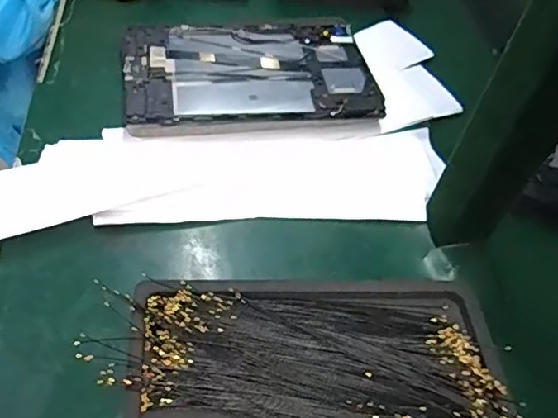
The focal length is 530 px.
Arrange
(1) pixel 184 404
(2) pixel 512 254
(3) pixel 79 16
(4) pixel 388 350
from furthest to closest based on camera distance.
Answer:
1. (3) pixel 79 16
2. (2) pixel 512 254
3. (4) pixel 388 350
4. (1) pixel 184 404

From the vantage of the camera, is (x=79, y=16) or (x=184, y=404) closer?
(x=184, y=404)

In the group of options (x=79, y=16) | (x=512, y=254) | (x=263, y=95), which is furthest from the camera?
(x=79, y=16)

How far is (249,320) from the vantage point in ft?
1.20

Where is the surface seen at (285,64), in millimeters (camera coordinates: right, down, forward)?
(5, -142, 552)

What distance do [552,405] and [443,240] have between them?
0.461 ft

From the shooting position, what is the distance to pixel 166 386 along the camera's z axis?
0.33 meters

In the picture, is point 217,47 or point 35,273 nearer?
point 35,273

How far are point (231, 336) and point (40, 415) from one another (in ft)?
0.44

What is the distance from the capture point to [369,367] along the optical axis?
354 mm

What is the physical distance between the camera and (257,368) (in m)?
0.34

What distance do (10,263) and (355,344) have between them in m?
0.26

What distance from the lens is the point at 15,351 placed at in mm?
344

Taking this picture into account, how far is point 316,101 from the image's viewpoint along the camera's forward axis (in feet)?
1.72

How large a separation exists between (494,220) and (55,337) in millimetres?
337

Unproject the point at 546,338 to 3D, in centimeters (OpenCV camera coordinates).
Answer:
(20.1, 9.9, 41.5)

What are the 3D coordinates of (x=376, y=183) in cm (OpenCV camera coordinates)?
(8.8, -2.2, 50.3)

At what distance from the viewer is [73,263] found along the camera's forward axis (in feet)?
1.29

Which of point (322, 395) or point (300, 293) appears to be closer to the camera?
point (322, 395)

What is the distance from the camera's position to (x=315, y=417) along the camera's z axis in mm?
333

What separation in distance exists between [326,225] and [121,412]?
8.82 inches

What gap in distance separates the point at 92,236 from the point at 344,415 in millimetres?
232

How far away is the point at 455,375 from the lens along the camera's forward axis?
1.162ft
